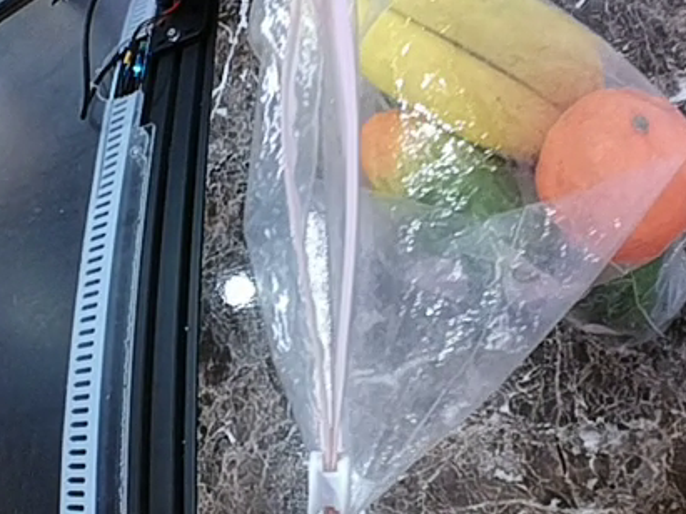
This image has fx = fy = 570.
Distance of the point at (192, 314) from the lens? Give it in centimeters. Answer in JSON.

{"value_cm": 40.1}

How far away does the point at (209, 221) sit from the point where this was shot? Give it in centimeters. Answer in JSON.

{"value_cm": 43.0}

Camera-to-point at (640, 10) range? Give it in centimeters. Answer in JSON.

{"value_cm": 37.3}

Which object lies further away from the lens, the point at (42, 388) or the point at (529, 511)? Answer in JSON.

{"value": "point at (42, 388)"}

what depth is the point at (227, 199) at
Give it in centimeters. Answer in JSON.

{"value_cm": 43.3}

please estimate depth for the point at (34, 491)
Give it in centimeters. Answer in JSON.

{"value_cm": 38.5}

